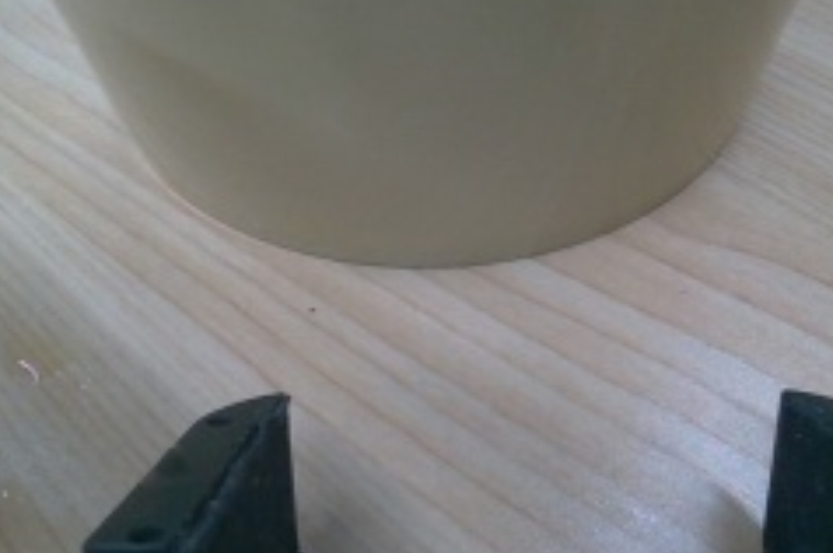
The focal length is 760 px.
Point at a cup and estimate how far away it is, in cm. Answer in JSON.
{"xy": [425, 117], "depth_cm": 10.3}
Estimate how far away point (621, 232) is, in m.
0.135
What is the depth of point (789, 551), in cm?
8.9
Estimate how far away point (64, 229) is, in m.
0.135
